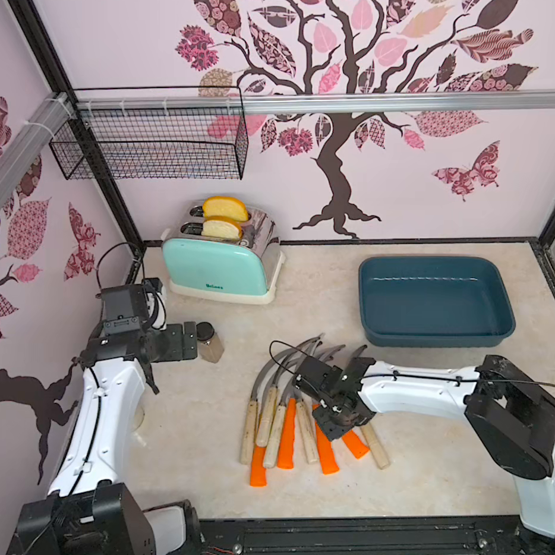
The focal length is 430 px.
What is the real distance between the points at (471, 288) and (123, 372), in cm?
86.9
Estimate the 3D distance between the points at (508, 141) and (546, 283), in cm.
38.7
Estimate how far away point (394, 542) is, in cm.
76.8
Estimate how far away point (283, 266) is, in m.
1.152
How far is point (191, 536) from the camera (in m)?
0.676
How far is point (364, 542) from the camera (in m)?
0.772
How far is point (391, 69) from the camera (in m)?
0.913
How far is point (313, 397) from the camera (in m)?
0.732
